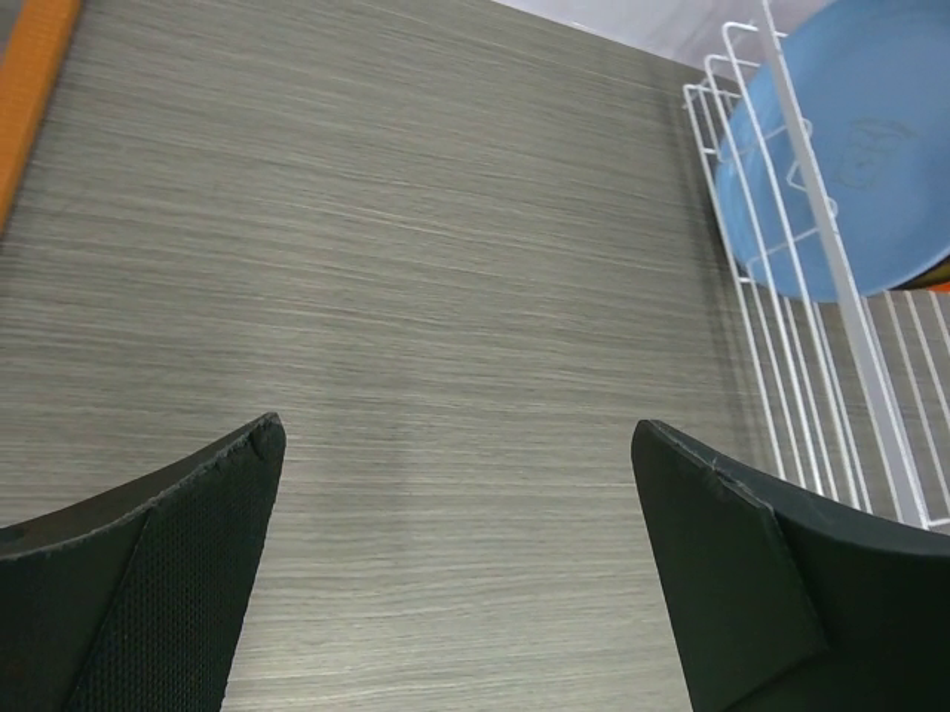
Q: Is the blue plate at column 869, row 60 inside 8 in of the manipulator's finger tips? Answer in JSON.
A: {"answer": false}
